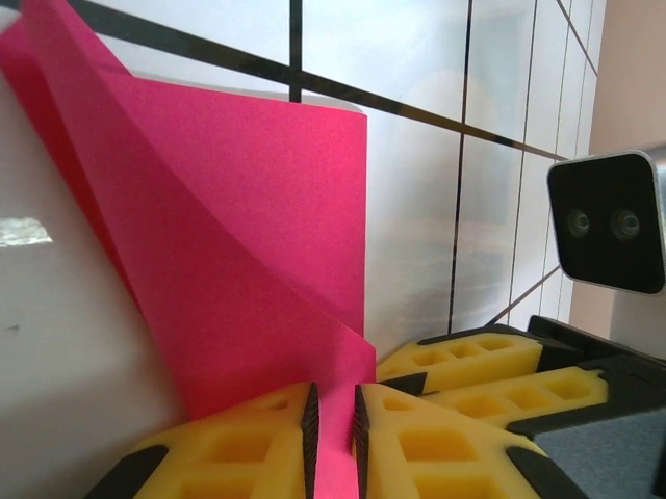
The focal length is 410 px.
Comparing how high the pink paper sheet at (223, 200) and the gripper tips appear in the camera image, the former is higher.
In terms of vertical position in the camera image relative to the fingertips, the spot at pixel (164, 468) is further down.
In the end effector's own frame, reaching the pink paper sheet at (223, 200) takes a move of 2.2cm left, 4.7cm up and 0.5cm forward.
